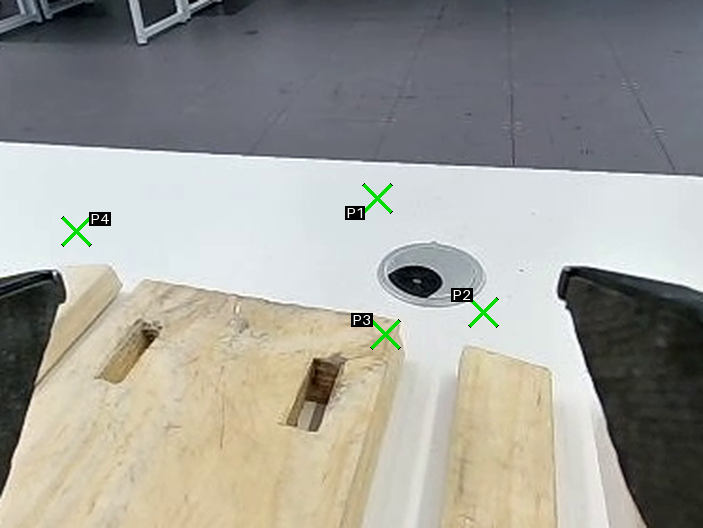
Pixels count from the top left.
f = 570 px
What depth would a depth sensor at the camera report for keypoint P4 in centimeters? 38.2 cm or so.
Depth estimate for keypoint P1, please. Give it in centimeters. I'd say 39.7 cm.
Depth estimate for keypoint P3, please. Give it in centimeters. Roughly 25.3 cm from the viewpoint.
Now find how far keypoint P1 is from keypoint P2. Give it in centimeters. It comes to 12.9 cm.
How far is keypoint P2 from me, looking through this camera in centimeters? 30.1 cm from the camera.
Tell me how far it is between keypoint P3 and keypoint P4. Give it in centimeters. Somewhere around 24.7 cm.
